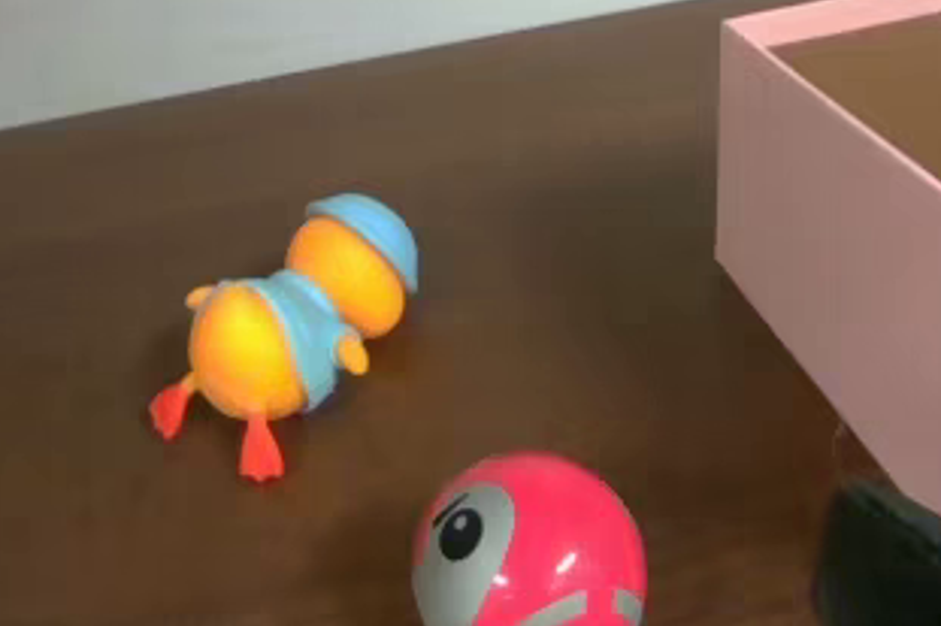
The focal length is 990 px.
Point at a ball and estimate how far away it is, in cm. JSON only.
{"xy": [527, 564], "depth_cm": 22.5}
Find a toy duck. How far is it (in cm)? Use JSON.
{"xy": [279, 328], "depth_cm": 33.6}
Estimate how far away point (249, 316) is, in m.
0.34
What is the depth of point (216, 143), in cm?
56.6
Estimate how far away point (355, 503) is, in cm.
31.9
